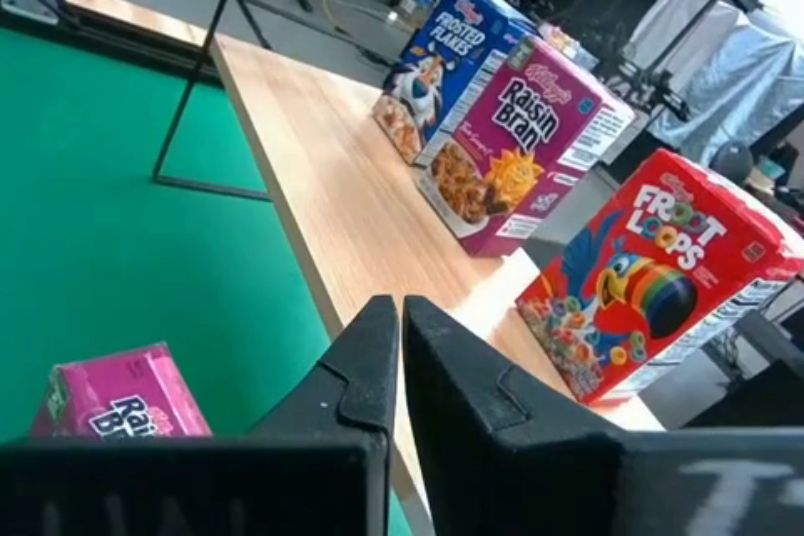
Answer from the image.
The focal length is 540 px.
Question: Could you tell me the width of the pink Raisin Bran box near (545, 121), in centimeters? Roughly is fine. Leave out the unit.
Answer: 8

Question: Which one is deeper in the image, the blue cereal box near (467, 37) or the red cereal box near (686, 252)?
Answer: blue cereal box

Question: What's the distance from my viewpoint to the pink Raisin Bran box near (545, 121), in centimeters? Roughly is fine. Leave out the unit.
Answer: 31

